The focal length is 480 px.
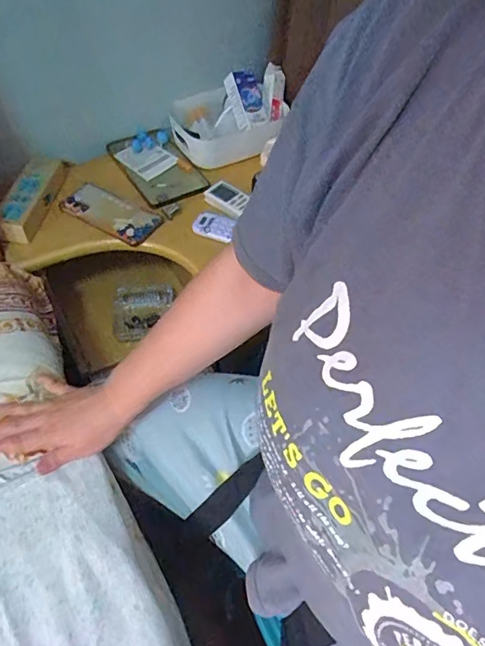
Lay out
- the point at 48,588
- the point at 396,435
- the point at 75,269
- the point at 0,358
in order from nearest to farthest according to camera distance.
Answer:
1. the point at 396,435
2. the point at 48,588
3. the point at 0,358
4. the point at 75,269

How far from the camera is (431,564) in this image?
0.703ft

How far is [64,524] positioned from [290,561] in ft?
0.77

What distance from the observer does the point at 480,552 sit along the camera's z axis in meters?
0.20

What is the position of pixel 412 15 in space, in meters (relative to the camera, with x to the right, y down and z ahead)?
(0.079, -0.143, 0.223)

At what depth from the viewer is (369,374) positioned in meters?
0.24

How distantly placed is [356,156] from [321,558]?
0.731ft

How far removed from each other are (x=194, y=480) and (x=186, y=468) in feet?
0.06

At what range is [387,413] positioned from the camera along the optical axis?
9.41 inches

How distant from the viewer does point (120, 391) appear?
1.619ft

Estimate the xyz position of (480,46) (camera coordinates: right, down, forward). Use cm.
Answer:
(9.9, -11.5, 19.9)

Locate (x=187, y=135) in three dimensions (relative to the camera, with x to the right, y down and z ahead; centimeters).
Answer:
(-10.0, -34.5, 88.2)

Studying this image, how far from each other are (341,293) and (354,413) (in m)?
0.06

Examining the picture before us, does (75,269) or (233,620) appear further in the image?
(75,269)

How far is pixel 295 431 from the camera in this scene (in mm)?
271

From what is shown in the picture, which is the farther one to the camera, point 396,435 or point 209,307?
point 209,307

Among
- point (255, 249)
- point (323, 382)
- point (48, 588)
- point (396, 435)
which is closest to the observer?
point (396, 435)

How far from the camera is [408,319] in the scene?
23.0 cm

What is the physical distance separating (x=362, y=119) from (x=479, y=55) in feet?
0.19

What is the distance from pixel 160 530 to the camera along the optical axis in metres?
0.74

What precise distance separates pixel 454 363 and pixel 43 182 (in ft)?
2.54

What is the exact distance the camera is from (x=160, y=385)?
0.49 meters

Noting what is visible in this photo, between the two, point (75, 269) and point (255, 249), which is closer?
point (255, 249)
